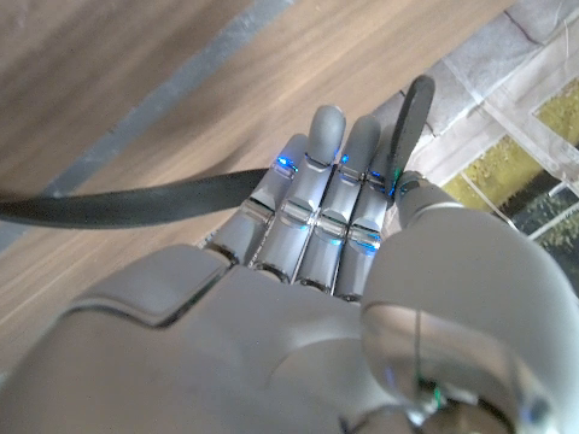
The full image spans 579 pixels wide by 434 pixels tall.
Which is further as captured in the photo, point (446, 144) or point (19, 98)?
point (446, 144)

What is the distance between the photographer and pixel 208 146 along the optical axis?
27.0 cm

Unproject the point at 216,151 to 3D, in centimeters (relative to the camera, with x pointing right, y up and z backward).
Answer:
(-7.1, 6.1, -28.4)

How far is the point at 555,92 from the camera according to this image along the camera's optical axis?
13.36 inches

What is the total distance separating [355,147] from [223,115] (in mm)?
157

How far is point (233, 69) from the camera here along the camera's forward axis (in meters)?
0.209

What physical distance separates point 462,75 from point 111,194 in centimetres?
47.6

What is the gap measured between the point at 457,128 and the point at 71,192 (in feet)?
1.525

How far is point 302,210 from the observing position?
11.2 cm

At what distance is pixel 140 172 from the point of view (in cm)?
25.1

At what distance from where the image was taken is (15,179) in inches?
7.62

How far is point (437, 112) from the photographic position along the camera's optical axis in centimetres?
39.9

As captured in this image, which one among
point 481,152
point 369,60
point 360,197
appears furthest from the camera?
point 481,152

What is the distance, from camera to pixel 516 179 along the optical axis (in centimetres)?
34.3

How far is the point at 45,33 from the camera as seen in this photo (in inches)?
5.47

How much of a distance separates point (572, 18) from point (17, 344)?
87.7cm

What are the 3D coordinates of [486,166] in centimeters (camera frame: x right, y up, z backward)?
(29.0, 6.8, -36.4)

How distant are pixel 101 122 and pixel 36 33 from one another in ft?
0.188

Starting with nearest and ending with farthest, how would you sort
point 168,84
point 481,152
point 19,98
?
point 19,98, point 168,84, point 481,152

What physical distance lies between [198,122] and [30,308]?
29.8 centimetres

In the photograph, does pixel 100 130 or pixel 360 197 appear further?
pixel 100 130

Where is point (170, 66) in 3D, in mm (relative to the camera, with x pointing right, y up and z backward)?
(-73, 87, -183)

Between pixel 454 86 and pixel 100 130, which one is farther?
pixel 454 86
